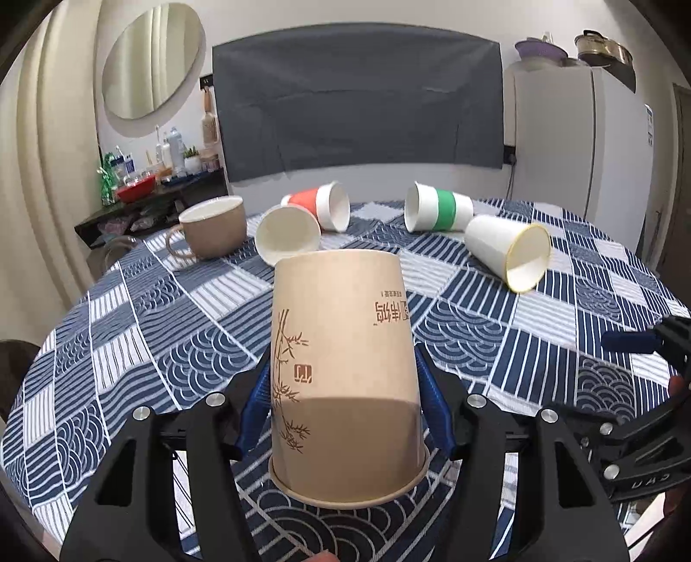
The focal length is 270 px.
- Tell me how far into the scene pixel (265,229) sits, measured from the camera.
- 29.0 cm
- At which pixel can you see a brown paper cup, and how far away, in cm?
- (343,362), 7.9 cm
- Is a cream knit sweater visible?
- no
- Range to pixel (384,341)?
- 8.4 cm
